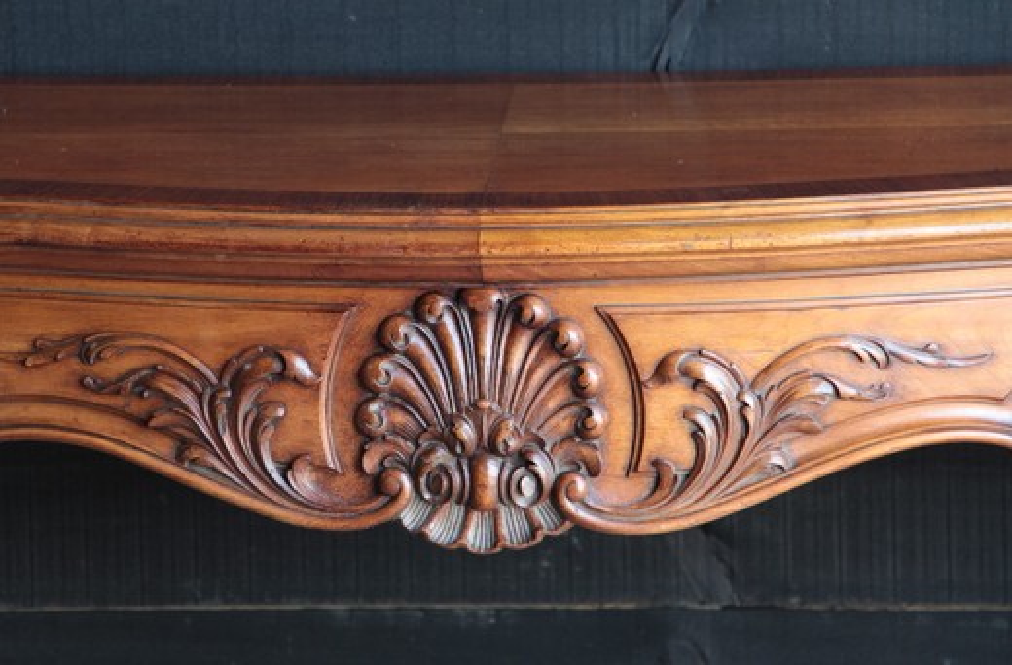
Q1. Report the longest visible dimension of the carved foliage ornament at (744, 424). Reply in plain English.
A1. The longest side of the carved foliage ornament at (744, 424) is approximately 21.6cm.

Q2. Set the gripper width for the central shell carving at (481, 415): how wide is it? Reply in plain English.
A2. The real width of the central shell carving at (481, 415) is roughly 12.5cm.

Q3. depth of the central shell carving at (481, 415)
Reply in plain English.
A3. The depth of the central shell carving at (481, 415) is 112.9cm.

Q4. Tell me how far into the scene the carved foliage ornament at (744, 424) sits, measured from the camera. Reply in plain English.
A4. In camera coordinates, the carved foliage ornament at (744, 424) has a depth of 113.6cm.

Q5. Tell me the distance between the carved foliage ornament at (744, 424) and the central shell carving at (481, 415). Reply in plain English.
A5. The distance from the carved foliage ornament at (744, 424) to the central shell carving at (481, 415) is 12.7cm.

